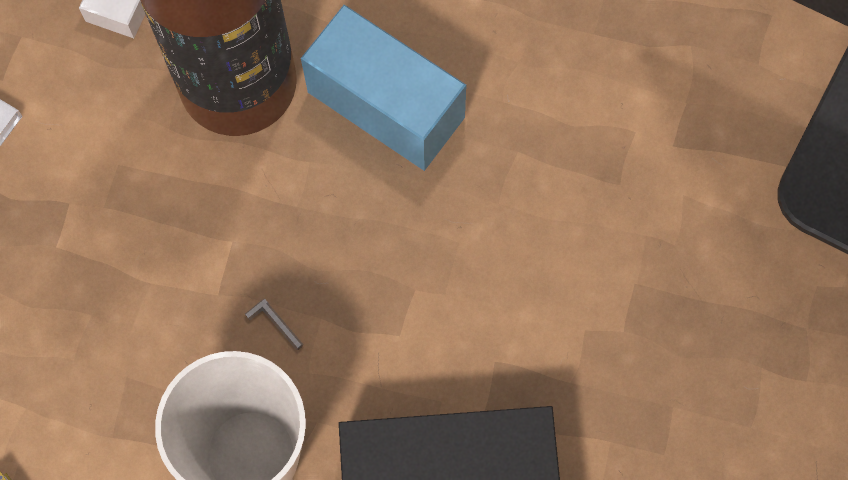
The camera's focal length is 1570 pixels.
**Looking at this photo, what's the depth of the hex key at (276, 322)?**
From where the picture was taken, the hex key at (276, 322) is about 95.3 centimetres away.

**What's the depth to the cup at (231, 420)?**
The distance between the camera and the cup at (231, 420) comes out to 93.7 centimetres.

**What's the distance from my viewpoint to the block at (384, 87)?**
Relative to the camera, the block at (384, 87) sits at a depth of 94.3 centimetres.

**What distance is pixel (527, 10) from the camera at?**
In camera coordinates, pixel (527, 10) has a depth of 101.9 centimetres.

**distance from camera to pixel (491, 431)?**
The distance between the camera and pixel (491, 431) comes out to 88.8 centimetres.

